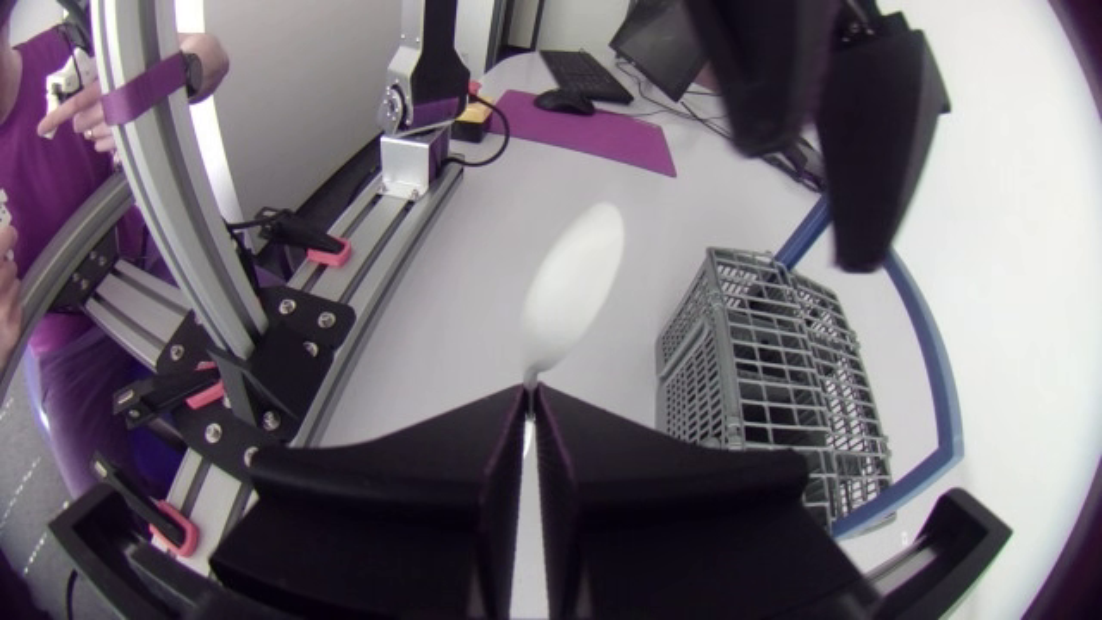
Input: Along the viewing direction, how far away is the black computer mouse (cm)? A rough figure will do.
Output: From where the picture was taken, the black computer mouse is about 71 centimeters away.
